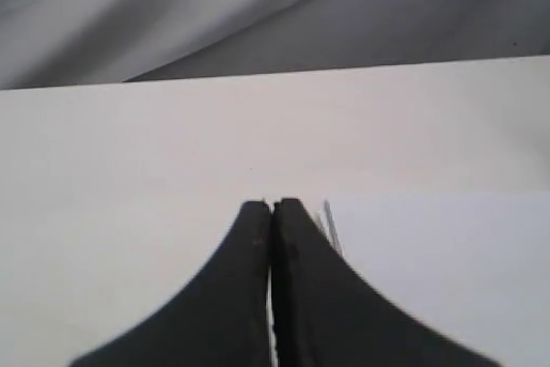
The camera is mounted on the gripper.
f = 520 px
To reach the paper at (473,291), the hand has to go right.
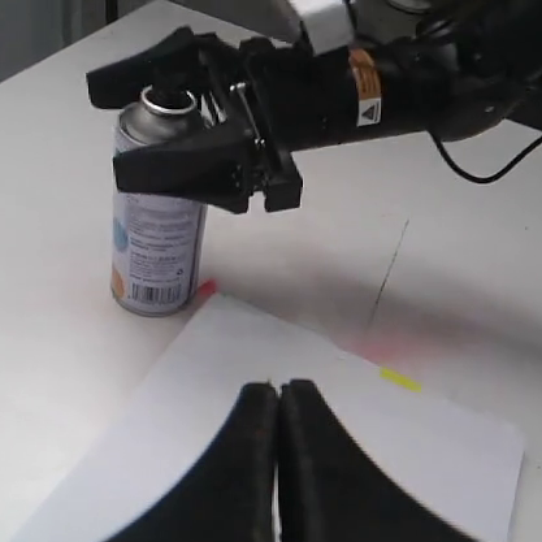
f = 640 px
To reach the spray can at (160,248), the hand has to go left.
